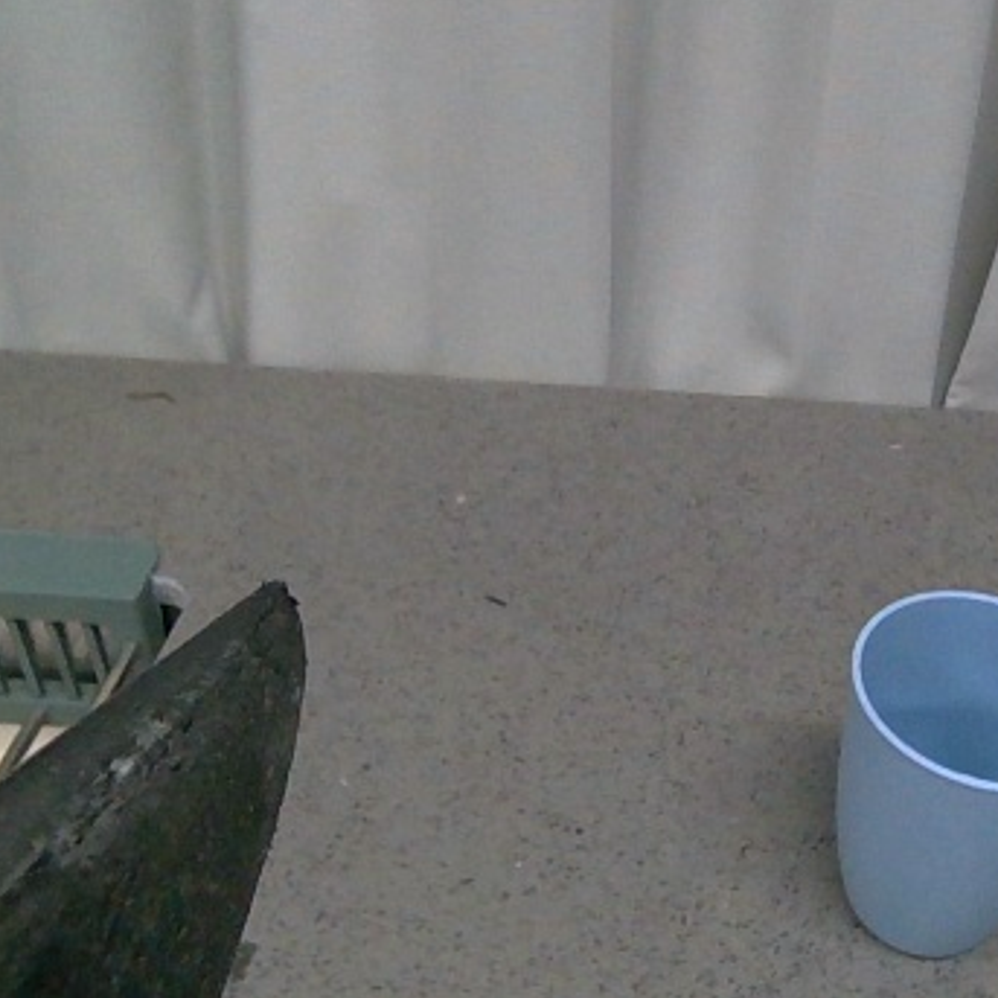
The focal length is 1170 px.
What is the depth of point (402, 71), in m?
0.577
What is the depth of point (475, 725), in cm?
45.2
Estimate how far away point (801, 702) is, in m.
0.473
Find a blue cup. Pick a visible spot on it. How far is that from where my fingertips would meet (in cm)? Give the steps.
Where the fingertips would meet: pixel (787, 622), depth ~ 10.2 cm
Blue cup: pixel (981, 714), depth ~ 39.4 cm
Forward = object depth - fingertip depth = 39.4 - 10.2 = 29.2 cm
Right of the fingertips ~ 9.6 cm
Down from the fingertips ~ 8.4 cm
Total distance = sqrt(forward**2 + right**2 + down**2) = sqrt(29.2**2 + 9.6**2 + 8.4**2) = 31.9 cm
